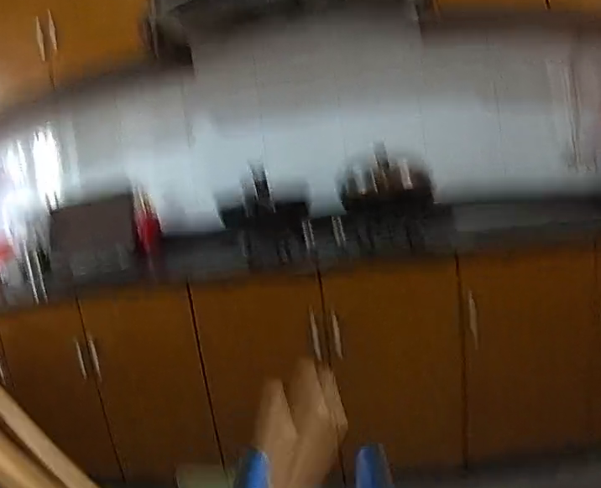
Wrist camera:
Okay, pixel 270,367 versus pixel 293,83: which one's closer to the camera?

Pixel 270,367

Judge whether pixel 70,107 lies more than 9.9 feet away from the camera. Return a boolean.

False

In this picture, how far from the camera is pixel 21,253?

Around 6.8 feet

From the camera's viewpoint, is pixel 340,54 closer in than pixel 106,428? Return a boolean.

False

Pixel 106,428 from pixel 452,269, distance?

Around 4.0 feet

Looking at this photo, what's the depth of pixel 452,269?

Around 4.5 feet

